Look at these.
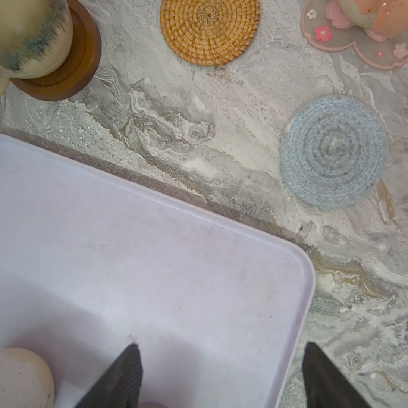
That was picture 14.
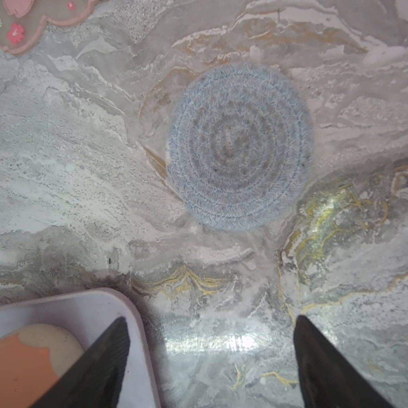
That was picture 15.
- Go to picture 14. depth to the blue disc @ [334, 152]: 10.0 inches
